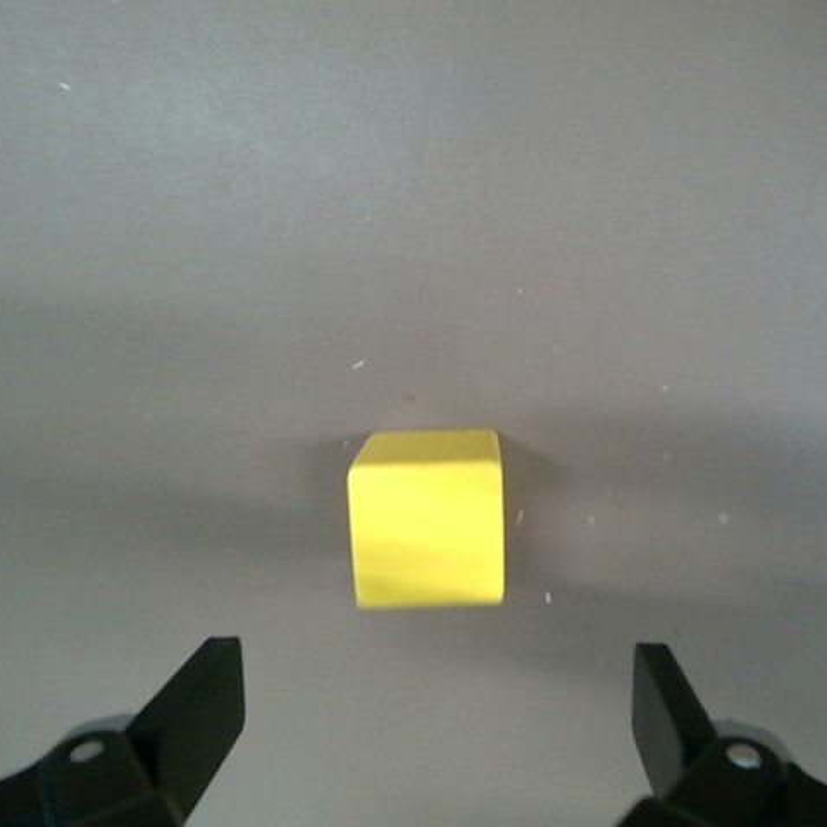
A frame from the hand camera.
Are my finger tips less than 3 cm off from the yellow block? True or false? False.
